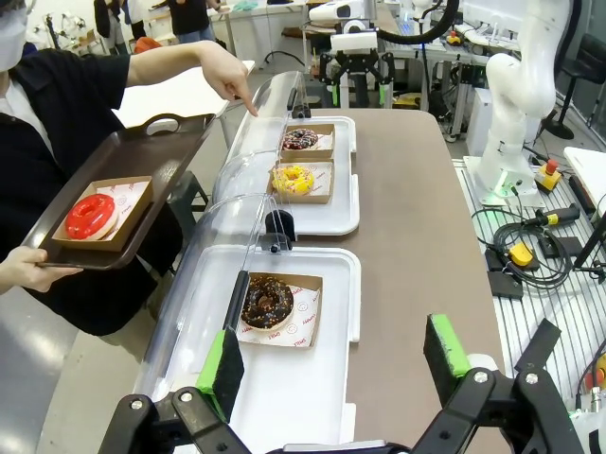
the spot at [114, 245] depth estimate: 39.3 cm.
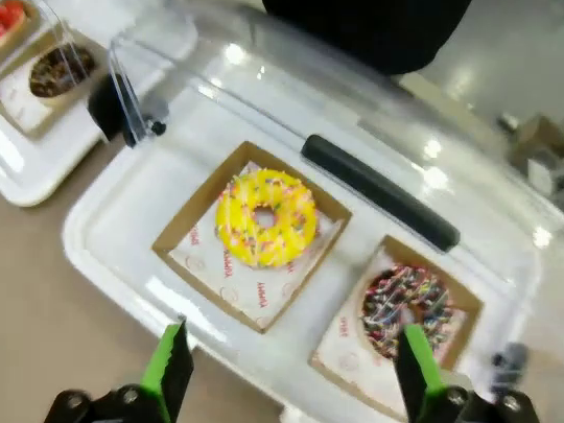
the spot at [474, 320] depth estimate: 33.3 cm.
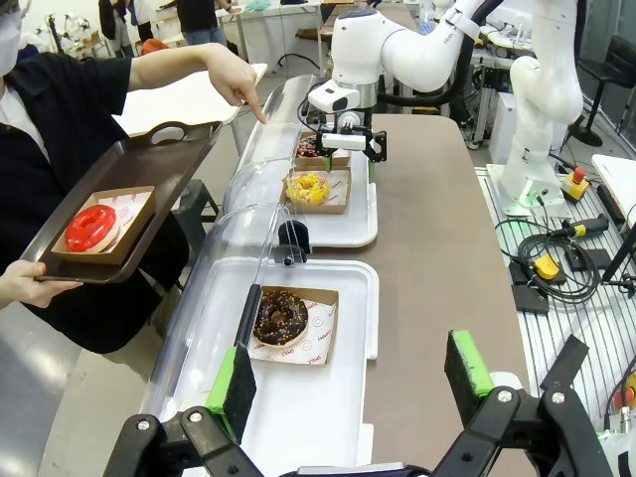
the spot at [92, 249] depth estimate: 39.4 cm.
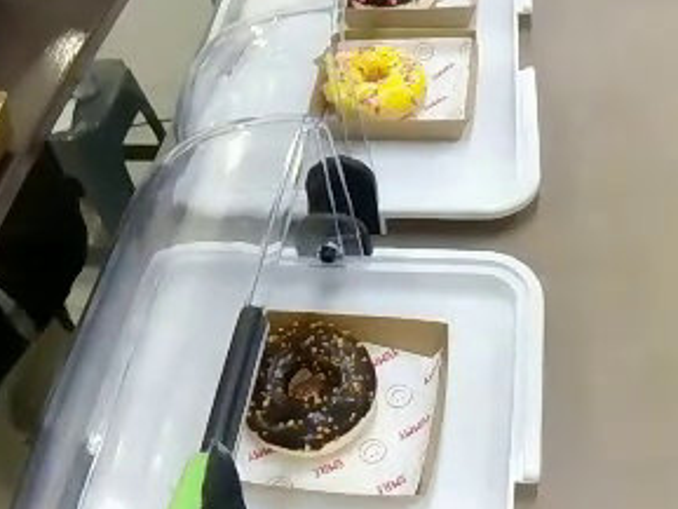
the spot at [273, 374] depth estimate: 56.3 cm.
